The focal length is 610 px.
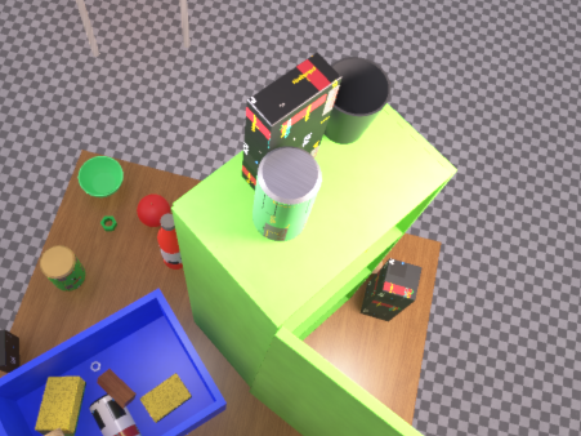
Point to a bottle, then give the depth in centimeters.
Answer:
(169,243), 122.9 centimeters

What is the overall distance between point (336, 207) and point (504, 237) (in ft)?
6.024

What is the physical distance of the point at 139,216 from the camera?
1.360 metres

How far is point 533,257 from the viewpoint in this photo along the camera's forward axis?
2.395 metres

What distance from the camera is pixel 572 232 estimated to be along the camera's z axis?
8.045 ft

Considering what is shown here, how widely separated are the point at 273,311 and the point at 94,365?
2.424ft

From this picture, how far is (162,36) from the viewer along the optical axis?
2.587 meters

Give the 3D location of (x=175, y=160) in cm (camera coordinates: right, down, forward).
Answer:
(-45.5, -22.5, 238.1)

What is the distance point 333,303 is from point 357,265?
217 mm

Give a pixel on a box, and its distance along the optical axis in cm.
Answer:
[390,289], 120.1 cm

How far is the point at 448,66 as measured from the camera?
8.807ft

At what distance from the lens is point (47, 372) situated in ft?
3.869

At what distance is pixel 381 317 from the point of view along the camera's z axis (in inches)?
53.95

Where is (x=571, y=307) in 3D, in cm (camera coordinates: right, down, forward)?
(105.4, 34.0, 233.5)

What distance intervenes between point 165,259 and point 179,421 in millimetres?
347

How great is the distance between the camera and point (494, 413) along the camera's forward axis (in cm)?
215.5
